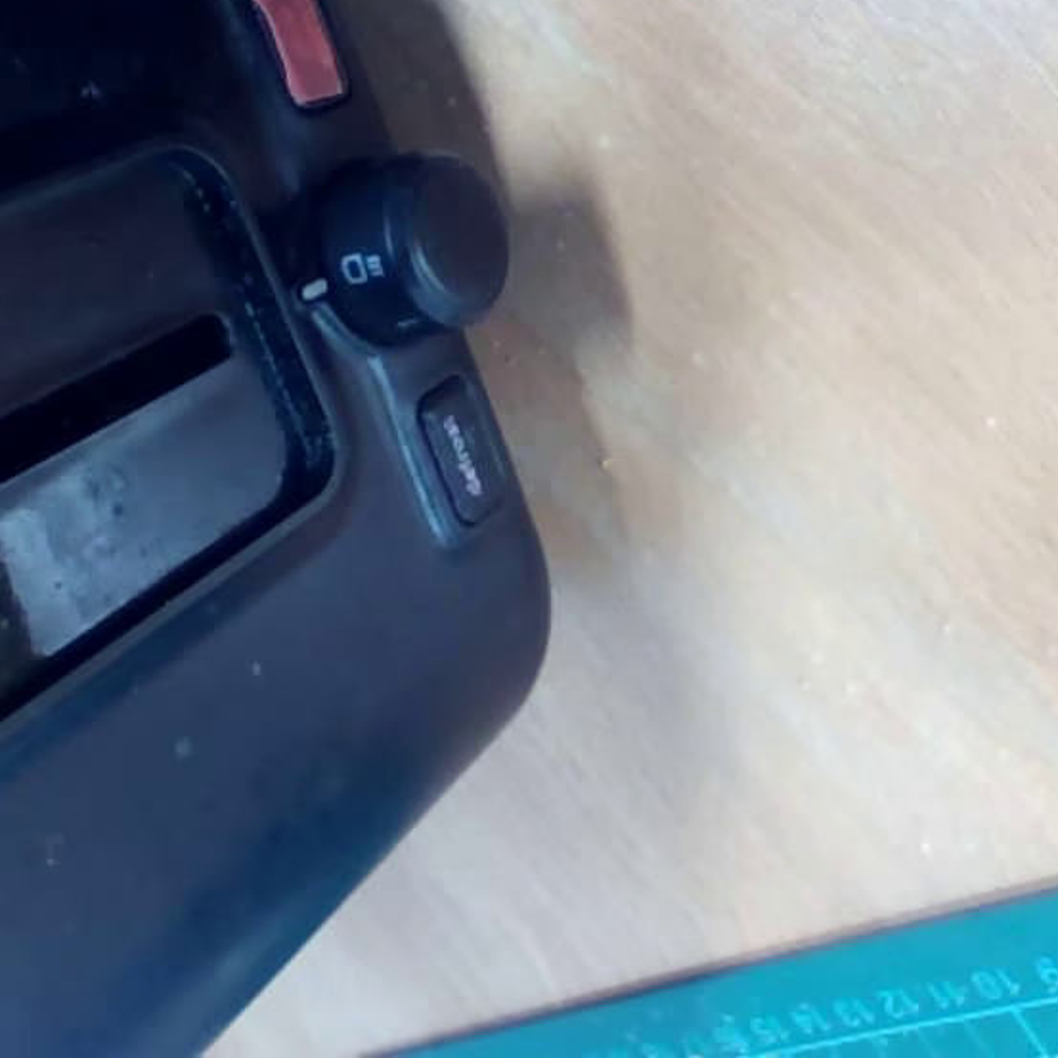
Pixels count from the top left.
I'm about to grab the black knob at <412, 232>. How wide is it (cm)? About 3.8cm
